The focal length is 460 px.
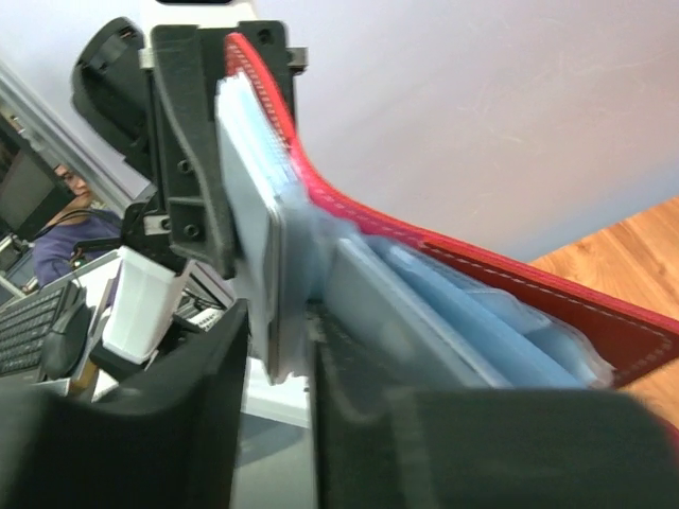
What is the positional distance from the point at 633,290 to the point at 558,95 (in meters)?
0.259

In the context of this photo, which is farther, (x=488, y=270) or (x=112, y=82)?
(x=112, y=82)

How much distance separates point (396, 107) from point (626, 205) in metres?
0.365

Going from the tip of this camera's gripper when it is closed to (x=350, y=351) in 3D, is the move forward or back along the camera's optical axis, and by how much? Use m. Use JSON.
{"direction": "back", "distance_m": 0.047}

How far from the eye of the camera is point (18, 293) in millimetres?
3683

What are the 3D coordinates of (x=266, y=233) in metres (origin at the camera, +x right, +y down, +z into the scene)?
(-0.021, -0.006, 0.128)

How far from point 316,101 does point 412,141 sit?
5.65 inches

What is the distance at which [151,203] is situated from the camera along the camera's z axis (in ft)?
1.012

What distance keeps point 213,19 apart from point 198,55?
0.029 meters

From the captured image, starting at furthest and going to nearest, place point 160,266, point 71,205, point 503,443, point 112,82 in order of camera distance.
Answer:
1. point 71,205
2. point 160,266
3. point 112,82
4. point 503,443

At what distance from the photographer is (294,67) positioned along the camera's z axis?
0.212 m

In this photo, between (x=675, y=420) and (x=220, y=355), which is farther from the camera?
(x=675, y=420)

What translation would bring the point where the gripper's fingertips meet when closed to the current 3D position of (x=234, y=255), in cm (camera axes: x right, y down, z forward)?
(-1.5, -1.8, 0.3)

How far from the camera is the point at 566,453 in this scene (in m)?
0.033

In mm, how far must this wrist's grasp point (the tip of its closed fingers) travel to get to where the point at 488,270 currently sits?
69

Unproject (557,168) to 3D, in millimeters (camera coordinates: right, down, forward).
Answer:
(302, -121, 664)

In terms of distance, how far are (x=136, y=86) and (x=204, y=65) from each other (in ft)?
0.333

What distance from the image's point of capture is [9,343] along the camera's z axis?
65.9cm

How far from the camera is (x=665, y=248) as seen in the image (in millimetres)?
597

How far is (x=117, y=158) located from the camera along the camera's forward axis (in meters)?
0.643

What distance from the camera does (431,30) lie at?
56.5 cm

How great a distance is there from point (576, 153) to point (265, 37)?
57.3cm

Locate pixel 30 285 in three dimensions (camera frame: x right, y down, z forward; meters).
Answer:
(-2.767, 0.281, 3.819)

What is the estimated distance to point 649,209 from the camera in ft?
2.147

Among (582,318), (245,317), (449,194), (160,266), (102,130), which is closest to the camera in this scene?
(245,317)

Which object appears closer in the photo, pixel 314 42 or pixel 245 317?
pixel 245 317

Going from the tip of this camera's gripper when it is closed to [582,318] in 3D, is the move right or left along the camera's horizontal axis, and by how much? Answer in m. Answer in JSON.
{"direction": "right", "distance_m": 0.099}
